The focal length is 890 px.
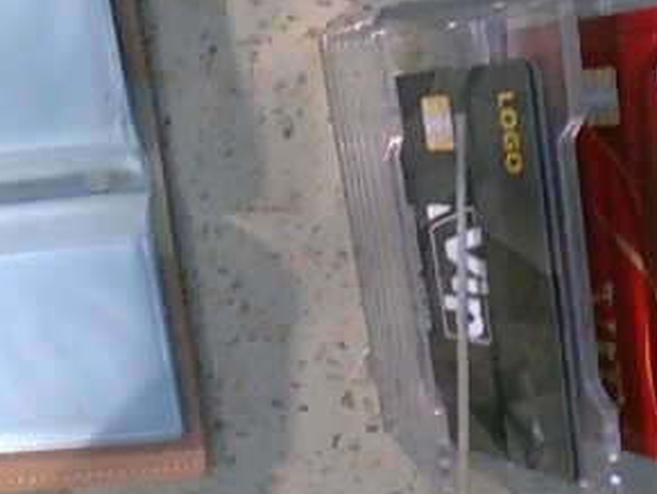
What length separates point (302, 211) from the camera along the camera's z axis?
0.221 meters

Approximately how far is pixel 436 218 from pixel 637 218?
44 millimetres

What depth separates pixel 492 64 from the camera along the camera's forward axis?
166mm

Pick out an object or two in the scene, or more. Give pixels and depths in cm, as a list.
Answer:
- card (515, 345): 17.8 cm

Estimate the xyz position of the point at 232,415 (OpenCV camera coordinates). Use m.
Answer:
(-0.024, 0.044, 0.236)

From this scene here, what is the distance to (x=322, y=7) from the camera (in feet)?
0.689

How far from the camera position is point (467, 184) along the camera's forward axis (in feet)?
0.587

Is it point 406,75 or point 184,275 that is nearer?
point 406,75

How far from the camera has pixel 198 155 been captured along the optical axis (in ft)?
0.729

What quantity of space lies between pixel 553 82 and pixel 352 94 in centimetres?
6.0

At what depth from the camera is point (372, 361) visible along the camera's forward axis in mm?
224

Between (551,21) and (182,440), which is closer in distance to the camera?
(551,21)

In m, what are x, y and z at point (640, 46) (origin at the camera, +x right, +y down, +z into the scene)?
(0.056, -0.036, 0.155)

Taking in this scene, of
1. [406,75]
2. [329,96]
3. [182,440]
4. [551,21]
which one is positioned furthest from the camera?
[182,440]

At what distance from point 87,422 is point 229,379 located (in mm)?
36

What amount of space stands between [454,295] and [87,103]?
95 mm

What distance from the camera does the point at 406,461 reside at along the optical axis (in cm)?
23.2

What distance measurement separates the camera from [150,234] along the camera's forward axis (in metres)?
0.219
